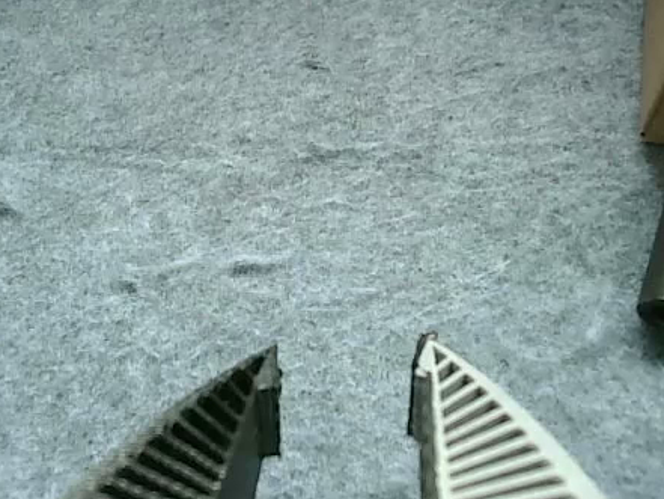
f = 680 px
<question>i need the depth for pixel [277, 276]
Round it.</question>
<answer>The photo places pixel [277, 276] at a depth of 8 in.</answer>
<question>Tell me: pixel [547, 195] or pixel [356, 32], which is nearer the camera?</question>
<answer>For pixel [547, 195] versus pixel [356, 32], closer to the camera is pixel [547, 195].</answer>
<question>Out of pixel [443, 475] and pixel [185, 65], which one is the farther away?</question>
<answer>Comparing how far pixel [443, 475] and pixel [185, 65] are from the camera, the farther is pixel [185, 65].</answer>
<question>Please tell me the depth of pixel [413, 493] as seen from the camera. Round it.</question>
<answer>Pixel [413, 493] sits 6 in from the camera.</answer>
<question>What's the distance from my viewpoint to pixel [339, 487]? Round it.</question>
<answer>In camera coordinates, pixel [339, 487] has a depth of 6 in.</answer>
